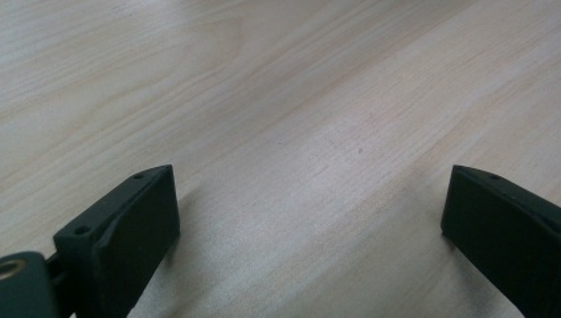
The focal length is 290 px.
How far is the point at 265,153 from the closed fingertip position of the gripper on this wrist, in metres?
0.019

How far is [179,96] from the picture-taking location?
13.1cm

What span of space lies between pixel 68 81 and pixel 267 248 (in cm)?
12.3

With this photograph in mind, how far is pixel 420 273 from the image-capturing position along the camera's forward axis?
0.097 metres

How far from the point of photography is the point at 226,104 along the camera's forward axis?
0.129m

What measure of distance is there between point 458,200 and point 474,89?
0.075m

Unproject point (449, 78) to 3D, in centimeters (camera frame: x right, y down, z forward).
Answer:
(7.9, -3.8, 13.4)

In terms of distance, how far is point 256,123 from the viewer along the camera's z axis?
12.4 centimetres

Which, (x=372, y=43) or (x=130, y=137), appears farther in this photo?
(x=372, y=43)

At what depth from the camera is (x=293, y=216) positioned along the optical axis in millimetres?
106

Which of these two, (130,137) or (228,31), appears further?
(228,31)

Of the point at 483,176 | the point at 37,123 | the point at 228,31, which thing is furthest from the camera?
the point at 228,31

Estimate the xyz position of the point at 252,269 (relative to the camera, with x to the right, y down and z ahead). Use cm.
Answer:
(-1.0, 3.8, 9.8)

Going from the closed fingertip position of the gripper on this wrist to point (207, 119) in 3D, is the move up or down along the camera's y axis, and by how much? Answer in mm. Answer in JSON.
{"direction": "up", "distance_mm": 25}

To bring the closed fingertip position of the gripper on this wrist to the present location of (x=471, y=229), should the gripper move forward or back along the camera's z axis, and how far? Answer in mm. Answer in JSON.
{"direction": "back", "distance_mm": 35}

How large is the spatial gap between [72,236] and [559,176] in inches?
6.21

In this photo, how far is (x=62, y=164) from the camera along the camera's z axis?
116mm

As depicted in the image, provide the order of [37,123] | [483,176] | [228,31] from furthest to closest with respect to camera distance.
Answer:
[228,31] > [37,123] > [483,176]

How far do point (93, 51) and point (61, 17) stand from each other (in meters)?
0.035

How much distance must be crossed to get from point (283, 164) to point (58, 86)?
11.3 centimetres

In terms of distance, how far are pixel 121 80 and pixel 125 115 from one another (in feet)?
0.071

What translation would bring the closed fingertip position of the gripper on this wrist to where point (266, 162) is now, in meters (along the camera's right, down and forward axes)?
(-0.015, -0.006, 0.002)

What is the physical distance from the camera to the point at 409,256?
0.100 meters

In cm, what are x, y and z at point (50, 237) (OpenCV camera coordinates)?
(-8.3, 2.8, 10.3)

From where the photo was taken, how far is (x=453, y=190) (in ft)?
0.275

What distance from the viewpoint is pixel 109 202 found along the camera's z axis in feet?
0.215
